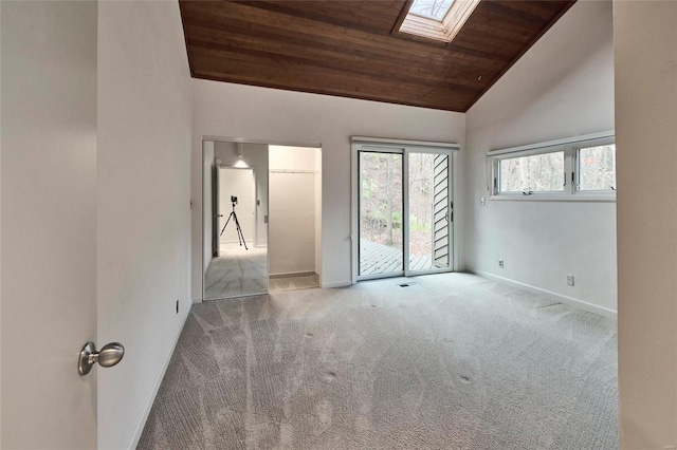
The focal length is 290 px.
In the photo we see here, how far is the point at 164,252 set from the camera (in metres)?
2.13

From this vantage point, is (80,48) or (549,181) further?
(549,181)

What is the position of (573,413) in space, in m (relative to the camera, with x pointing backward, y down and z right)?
(-1.70, 1.09, 1.36)

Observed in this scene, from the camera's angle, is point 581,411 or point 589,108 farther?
point 589,108

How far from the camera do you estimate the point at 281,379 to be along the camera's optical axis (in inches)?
79.4

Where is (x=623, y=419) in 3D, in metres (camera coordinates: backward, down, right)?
(-0.97, 0.64, 0.94)

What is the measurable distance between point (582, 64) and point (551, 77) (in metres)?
0.33

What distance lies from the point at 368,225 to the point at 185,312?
265 cm

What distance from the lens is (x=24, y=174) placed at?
0.44 meters

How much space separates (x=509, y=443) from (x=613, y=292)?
2561 millimetres

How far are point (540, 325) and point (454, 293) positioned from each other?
3.63 ft

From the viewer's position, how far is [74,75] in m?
0.58

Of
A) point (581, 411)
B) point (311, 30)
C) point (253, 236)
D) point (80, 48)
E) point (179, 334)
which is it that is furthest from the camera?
point (253, 236)

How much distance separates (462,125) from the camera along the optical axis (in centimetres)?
493

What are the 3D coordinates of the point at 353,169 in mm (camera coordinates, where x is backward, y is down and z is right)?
(-4230, -798, 221)

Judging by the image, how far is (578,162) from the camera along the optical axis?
3449 millimetres

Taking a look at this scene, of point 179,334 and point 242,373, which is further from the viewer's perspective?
point 179,334

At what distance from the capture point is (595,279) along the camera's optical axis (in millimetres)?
3223

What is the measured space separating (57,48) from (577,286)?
4462mm

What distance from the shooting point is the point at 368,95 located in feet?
13.9

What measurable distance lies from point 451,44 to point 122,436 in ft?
15.2

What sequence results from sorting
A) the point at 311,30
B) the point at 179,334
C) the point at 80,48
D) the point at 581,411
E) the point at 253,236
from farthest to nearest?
the point at 253,236 > the point at 311,30 > the point at 179,334 > the point at 581,411 > the point at 80,48

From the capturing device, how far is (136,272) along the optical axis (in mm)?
1525
